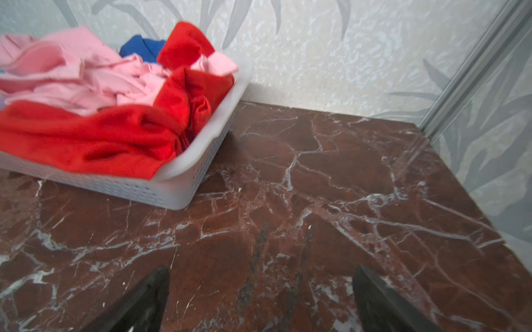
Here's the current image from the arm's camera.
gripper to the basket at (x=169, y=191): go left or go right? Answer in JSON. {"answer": "left"}
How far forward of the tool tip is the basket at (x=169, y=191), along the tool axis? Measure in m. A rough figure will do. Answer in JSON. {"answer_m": 0.10}
